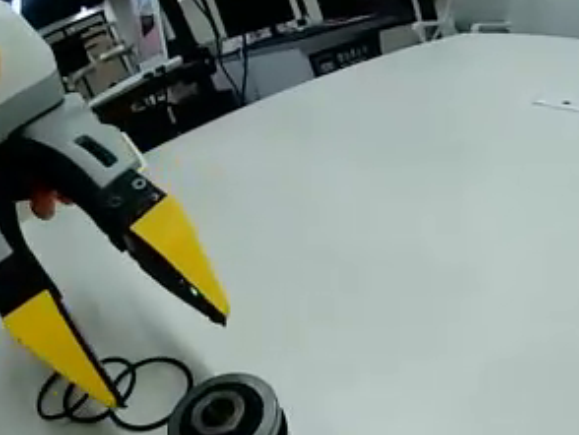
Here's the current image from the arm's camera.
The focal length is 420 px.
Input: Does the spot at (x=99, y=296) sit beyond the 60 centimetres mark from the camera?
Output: no
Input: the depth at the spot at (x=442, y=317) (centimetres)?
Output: 17.1 centimetres
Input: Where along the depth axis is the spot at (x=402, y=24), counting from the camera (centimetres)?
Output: 226.1 centimetres
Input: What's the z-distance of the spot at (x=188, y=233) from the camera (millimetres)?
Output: 146 millimetres
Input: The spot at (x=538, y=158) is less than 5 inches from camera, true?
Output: no
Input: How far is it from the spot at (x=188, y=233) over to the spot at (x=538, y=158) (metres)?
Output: 0.269 metres
